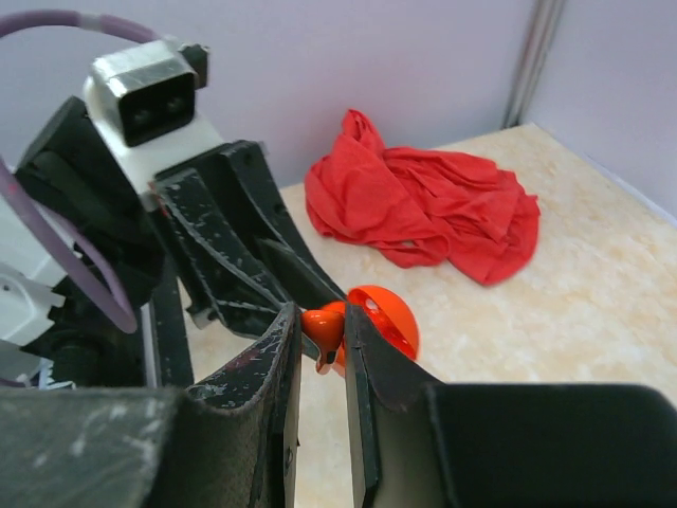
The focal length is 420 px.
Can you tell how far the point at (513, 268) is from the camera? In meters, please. 0.560
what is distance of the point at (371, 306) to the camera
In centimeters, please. 20.0
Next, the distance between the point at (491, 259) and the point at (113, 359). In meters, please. 0.474
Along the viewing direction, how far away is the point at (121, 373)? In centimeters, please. 44.4
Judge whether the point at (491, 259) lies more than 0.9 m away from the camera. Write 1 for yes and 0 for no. 0
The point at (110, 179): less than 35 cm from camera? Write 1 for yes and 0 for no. 1
